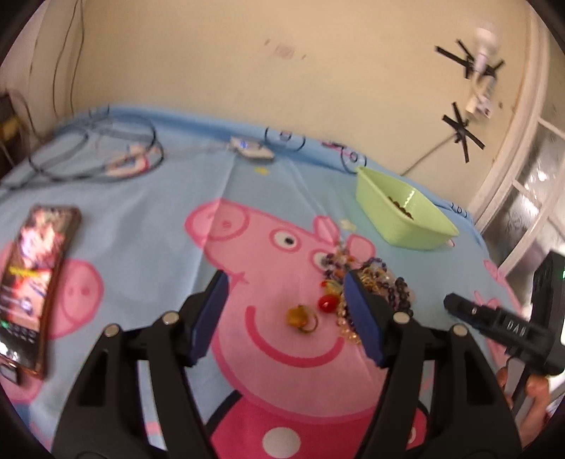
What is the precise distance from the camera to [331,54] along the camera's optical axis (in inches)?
12.75

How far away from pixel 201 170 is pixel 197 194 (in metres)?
0.062

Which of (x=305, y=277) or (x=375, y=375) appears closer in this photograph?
(x=375, y=375)

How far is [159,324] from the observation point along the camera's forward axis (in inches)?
2.70

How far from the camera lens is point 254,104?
388mm

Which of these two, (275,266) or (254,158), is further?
(254,158)

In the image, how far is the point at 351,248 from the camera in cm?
24.9

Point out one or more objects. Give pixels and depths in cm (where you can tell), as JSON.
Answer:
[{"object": "phone", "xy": [31, 282]}, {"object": "light green plastic tray", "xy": [417, 229], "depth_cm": 24.9}, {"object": "amber ring", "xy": [300, 318]}]

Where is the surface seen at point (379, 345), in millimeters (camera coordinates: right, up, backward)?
(35, -42, -66)

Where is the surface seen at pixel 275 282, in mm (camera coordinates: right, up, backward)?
(-6, -45, -181)

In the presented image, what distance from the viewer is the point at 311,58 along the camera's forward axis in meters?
0.330

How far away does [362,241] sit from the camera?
268 millimetres

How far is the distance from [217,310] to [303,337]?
83mm

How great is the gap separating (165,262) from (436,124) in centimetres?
62.5

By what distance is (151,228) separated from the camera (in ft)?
0.585

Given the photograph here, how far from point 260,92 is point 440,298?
47.0 cm

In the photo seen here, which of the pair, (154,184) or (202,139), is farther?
(202,139)

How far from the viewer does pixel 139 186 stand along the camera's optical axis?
216mm
